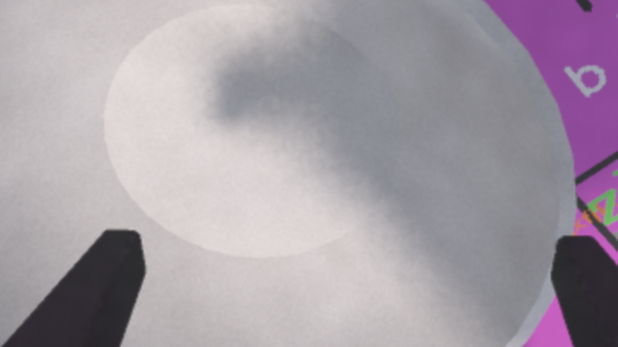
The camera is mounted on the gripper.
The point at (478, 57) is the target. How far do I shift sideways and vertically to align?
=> 24 millimetres right / 28 millimetres up
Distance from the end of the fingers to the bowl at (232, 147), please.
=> 52 millimetres
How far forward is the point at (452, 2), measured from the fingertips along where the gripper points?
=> 10 millimetres
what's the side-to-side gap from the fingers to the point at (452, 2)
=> 16 millimetres right
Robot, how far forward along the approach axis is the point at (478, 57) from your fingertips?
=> 22 millimetres
